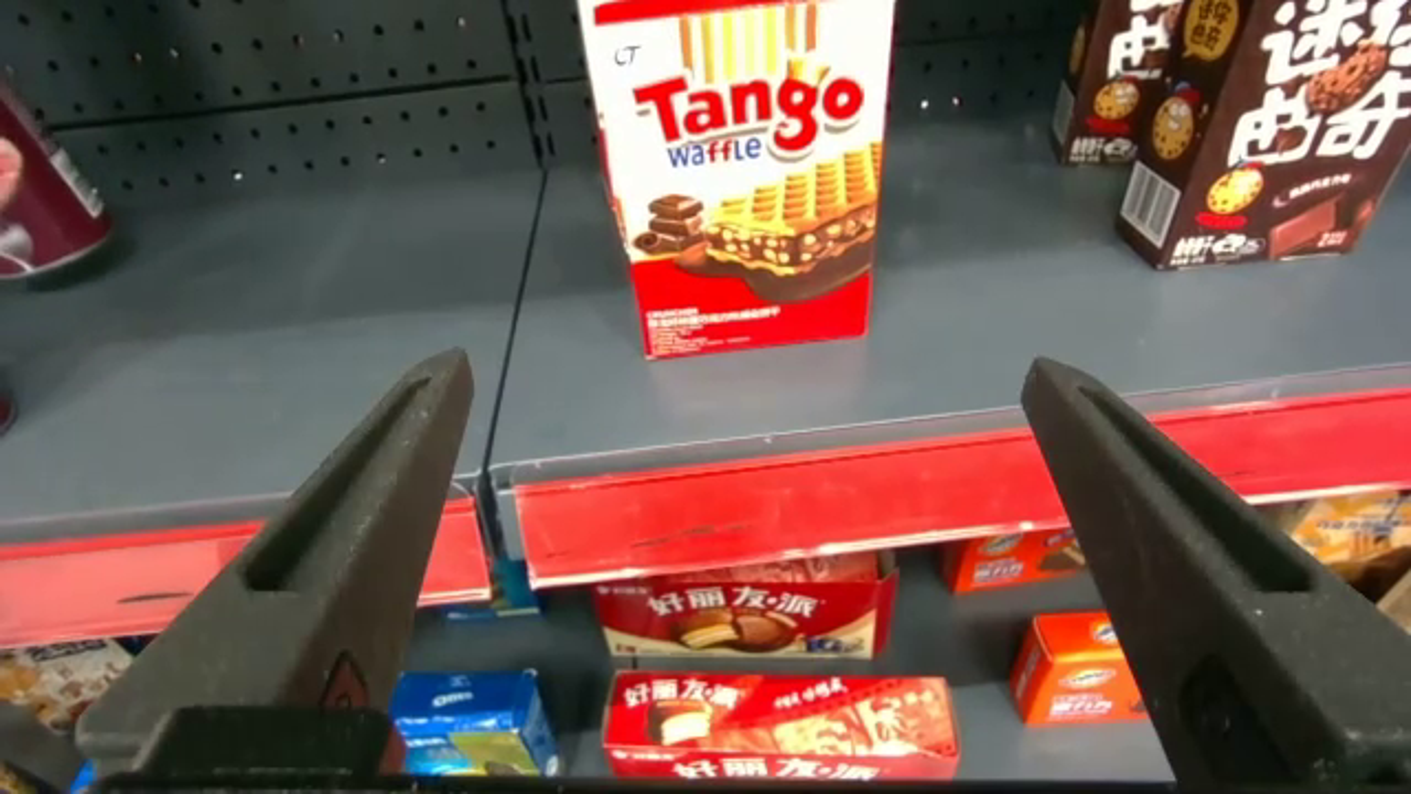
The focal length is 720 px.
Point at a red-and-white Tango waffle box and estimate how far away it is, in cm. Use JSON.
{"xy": [739, 179], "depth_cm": 26.8}
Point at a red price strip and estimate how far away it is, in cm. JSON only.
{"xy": [885, 497], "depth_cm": 26.8}
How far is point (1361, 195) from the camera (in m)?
0.308
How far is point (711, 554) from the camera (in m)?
0.269
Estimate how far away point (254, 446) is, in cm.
28.9
